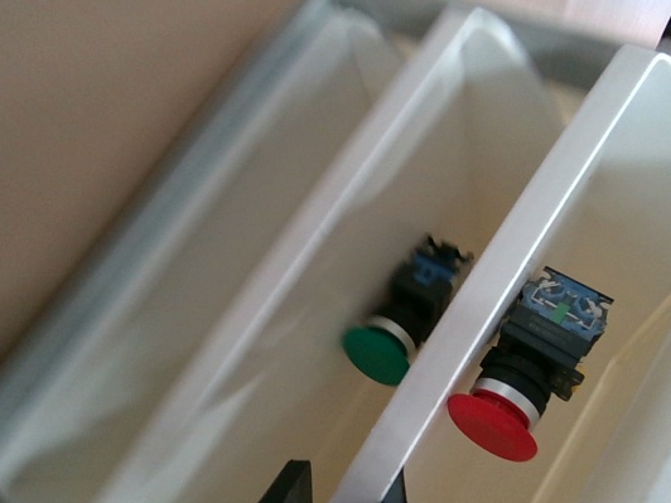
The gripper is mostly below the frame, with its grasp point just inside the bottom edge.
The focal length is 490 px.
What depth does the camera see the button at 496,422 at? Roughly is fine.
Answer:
16 cm.
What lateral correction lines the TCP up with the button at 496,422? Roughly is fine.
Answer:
5 cm right.
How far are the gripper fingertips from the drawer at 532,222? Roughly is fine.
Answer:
11 cm.
